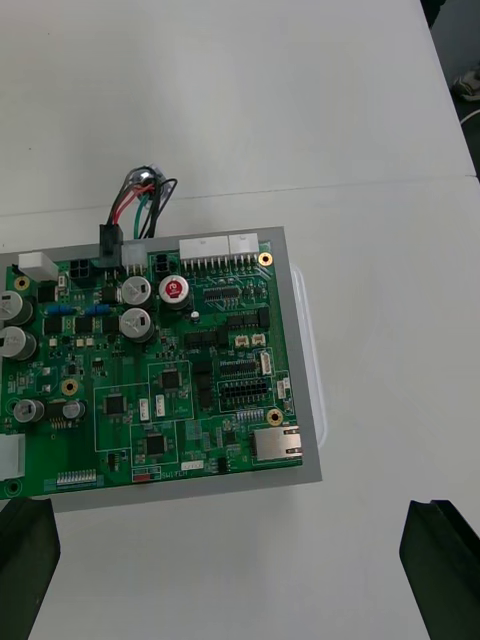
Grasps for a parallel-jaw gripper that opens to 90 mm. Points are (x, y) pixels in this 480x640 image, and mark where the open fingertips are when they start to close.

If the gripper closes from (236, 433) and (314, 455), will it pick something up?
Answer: Yes

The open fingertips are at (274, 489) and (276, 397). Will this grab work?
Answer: Yes

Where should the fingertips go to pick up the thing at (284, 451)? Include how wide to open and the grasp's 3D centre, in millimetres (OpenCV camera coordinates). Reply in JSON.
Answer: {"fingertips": [[273, 408], [278, 477]], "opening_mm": 38, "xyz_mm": [24, 70, 225]}

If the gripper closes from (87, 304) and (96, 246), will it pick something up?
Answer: No

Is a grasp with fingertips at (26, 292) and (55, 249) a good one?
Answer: Yes

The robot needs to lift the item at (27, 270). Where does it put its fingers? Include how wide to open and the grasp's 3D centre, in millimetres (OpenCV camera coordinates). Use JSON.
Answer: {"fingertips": [[36, 296], [51, 248]], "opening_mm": 33, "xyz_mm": [-120, -31, 246]}

